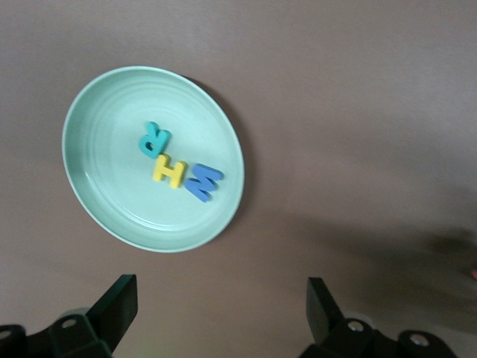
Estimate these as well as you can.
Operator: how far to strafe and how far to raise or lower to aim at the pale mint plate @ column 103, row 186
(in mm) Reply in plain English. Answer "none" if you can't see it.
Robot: 151 millimetres to the left and 42 millimetres up, roughly.
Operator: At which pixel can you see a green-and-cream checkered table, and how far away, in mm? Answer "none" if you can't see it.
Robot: none
